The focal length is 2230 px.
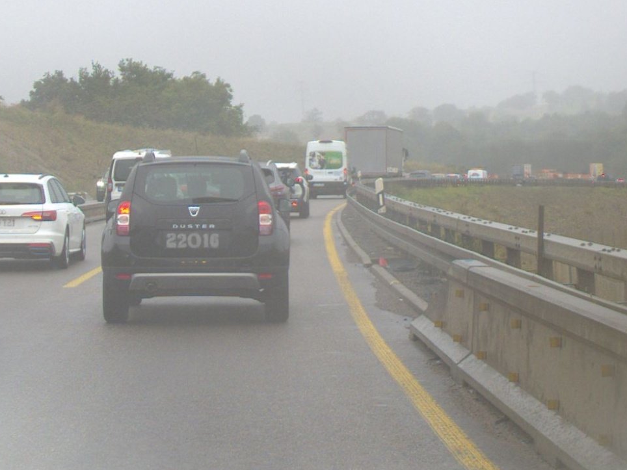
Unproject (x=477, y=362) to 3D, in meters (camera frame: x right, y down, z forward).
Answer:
(1.22, 0.95, 16.79)

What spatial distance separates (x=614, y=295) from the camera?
16.7 metres

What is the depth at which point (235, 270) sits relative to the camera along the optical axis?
20448 millimetres

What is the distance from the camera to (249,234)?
20.6 meters

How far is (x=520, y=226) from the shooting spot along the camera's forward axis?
17.0 m

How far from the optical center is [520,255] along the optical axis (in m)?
16.9

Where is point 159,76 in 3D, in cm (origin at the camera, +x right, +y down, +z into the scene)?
(-141, -144, 2036)

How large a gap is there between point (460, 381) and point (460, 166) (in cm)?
163

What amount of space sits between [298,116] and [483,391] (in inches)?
119

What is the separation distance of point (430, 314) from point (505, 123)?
1547mm

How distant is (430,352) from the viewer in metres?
17.0

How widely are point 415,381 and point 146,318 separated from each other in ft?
14.7

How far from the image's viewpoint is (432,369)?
55.5 feet

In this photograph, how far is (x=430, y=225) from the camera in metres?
17.0

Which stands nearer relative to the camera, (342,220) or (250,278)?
(342,220)

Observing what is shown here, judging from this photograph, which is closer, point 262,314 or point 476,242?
point 476,242

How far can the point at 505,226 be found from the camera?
667 inches

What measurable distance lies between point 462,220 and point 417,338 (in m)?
0.95

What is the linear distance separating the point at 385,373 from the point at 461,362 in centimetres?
59

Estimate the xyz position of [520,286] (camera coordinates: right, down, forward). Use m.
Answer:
(1.56, 0.38, 16.95)
